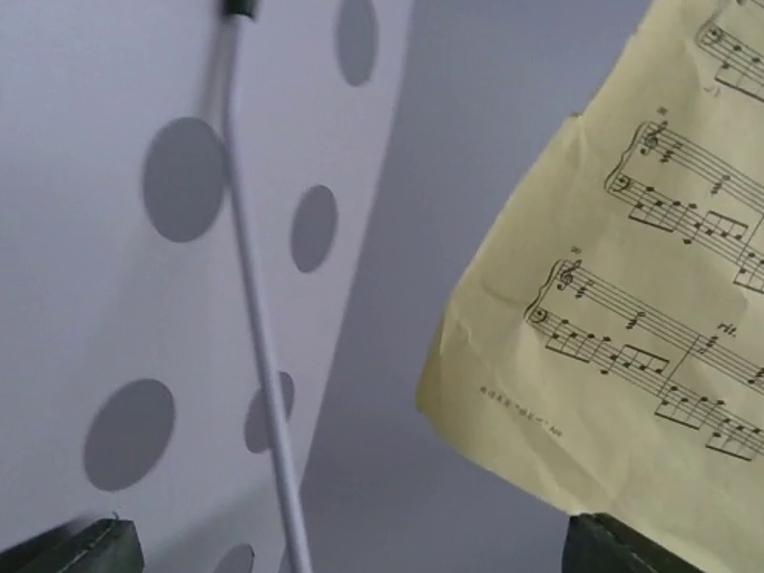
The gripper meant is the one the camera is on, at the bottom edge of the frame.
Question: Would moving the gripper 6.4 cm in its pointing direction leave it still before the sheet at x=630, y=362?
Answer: yep

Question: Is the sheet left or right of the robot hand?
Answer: right

